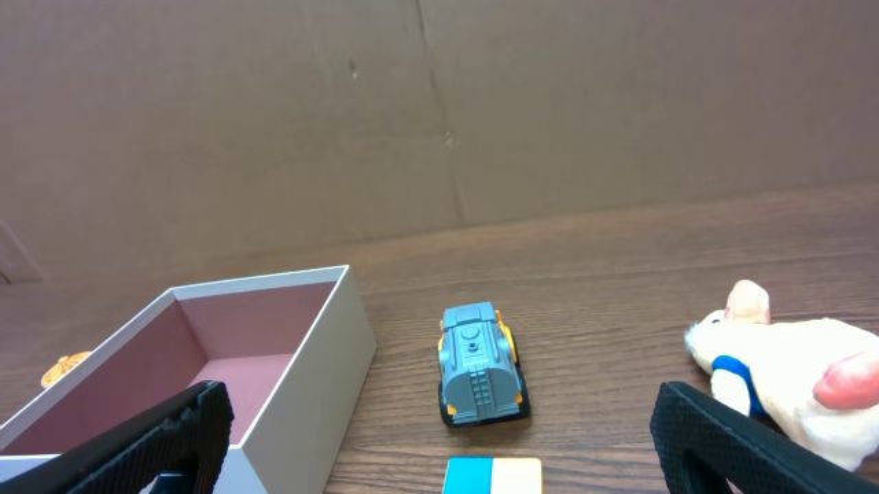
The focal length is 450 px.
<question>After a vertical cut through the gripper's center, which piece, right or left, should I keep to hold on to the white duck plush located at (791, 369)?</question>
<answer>Right.</answer>
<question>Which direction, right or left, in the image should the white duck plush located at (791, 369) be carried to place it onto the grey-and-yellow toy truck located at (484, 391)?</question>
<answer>Left.</answer>
